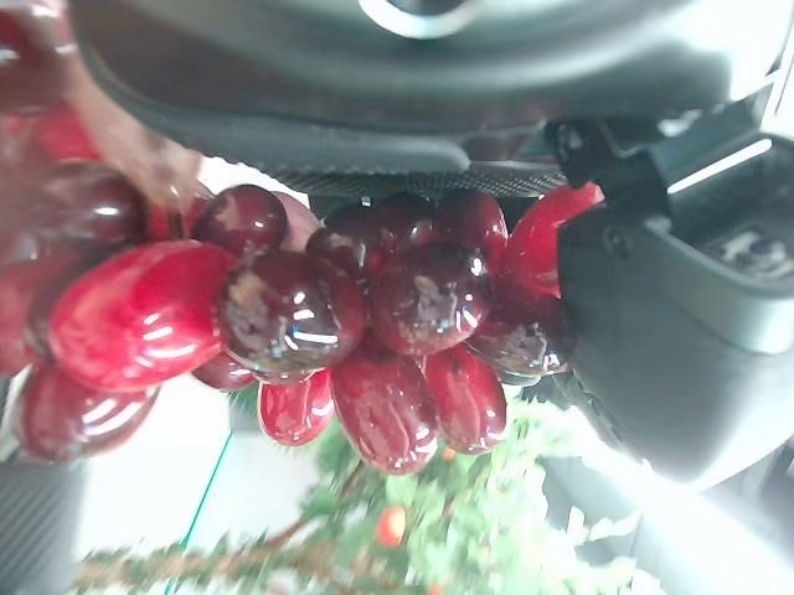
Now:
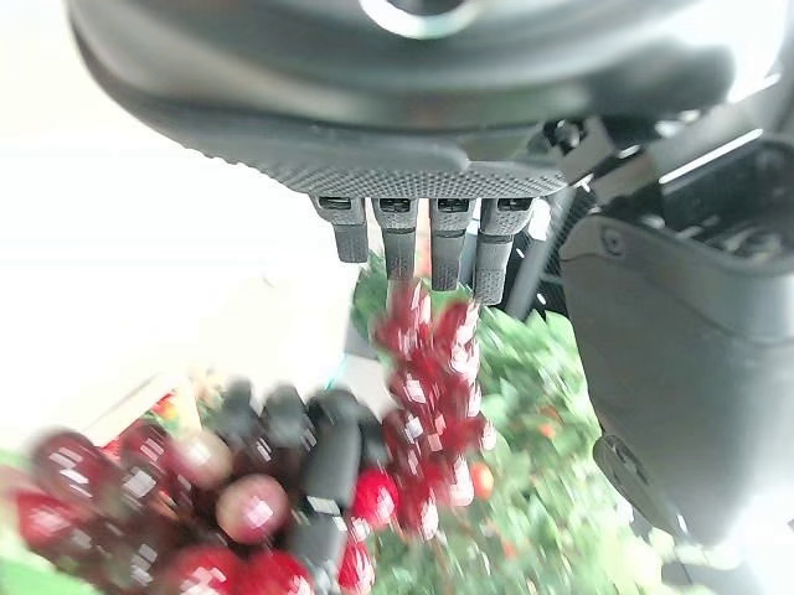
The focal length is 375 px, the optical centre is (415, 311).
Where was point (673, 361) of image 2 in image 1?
on the gripper
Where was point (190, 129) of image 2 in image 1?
on the gripper
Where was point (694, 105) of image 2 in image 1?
on the gripper
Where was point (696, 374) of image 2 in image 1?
on the gripper
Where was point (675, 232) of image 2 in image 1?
on the gripper
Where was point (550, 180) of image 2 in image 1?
on the gripper
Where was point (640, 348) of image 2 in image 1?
on the gripper
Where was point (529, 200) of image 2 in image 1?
on the gripper
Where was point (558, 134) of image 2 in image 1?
on the gripper
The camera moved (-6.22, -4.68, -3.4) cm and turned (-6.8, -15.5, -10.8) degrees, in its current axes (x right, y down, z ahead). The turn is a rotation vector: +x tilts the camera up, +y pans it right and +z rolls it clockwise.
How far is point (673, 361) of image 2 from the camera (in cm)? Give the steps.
Same point in image 1: it moves with the camera, so can't triangulate
Depth by eye ≈ 6.1 cm
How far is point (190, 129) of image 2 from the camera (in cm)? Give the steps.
Same point in image 1: it moves with the camera, so can't triangulate
Depth by eye ≈ 5.2 cm
